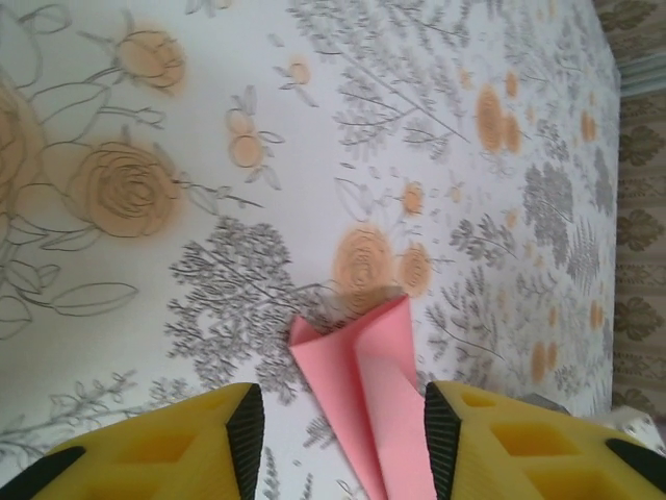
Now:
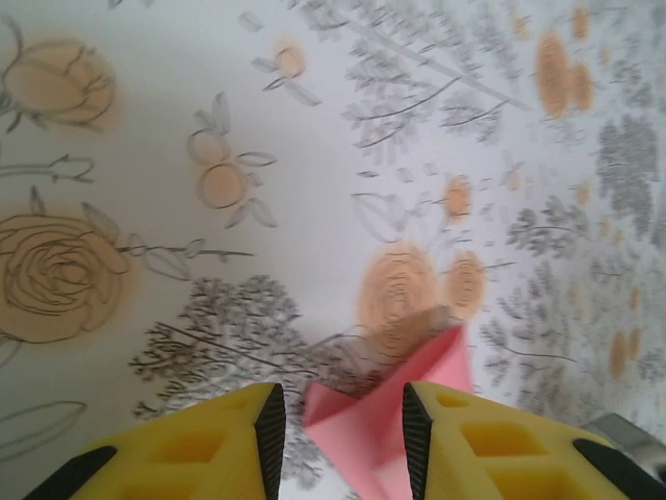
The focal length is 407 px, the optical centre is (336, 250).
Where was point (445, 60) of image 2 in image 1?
[409, 93]
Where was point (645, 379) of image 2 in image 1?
[561, 390]
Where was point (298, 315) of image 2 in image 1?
[289, 260]
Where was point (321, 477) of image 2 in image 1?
[295, 397]
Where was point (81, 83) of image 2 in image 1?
[163, 61]
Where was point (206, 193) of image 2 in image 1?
[235, 154]
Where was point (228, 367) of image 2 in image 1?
[237, 288]
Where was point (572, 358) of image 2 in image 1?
[499, 355]
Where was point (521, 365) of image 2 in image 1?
[457, 348]
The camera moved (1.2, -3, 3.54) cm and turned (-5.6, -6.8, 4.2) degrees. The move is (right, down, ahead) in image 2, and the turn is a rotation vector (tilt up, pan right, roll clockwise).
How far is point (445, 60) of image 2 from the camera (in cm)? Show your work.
Match in image 1: (409, 93)
Lens distortion: small
With the camera's turn undone = (409, 93) rotated by (5.6, 6.8, -4.2) degrees = (450, 33)
Shift in y = 33 - 60 = -27 px
Pixels from centre = 33 - 250 = -217 px
Depth = (focal length * move down - pixels from centre * move ahead) / shift = (407 * (-3) - (-217) * 3.54) / (-27) = (-1221 - (-768.18)) / (-27) = -452.82 / (-27) = 16.8 cm
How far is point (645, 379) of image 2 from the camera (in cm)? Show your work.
Match in image 1: (561, 390)
Lens distortion: small
With the camera's turn undone = (561, 390) rotated by (5.6, 6.8, -4.2) degrees = (630, 337)
Shift in y = 337 - 379 = -42 px
Pixels from centre = 337 - 250 = 87 px
Depth = (focal length * move down - pixels from centre * move ahead) / shift = (407 * (-3) - 87 * 3.54) / (-42) = (-1221 - 307.98) / (-42) = -1528.98 / (-42) = 36.4 cm
